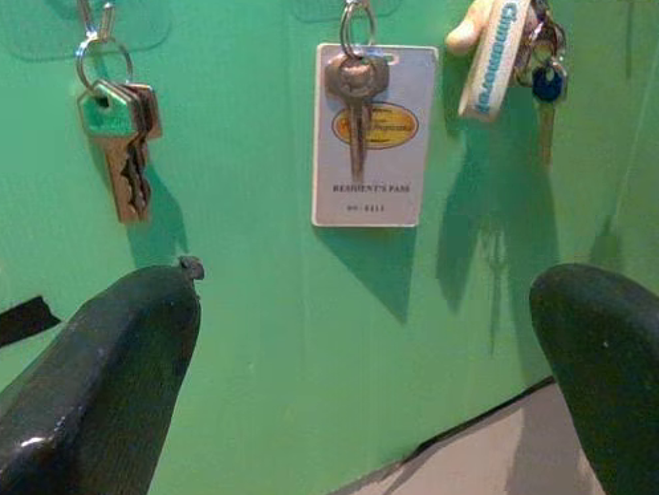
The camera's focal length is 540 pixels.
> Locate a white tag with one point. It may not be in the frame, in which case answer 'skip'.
<496, 29>
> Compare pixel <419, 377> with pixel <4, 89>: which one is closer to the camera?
Pixel <4, 89> is closest.
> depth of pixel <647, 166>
Close to 35.2 centimetres.
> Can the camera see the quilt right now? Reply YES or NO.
NO
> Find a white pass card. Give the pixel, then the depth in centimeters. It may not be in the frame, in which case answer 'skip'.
<371, 129>, 23.2 centimetres
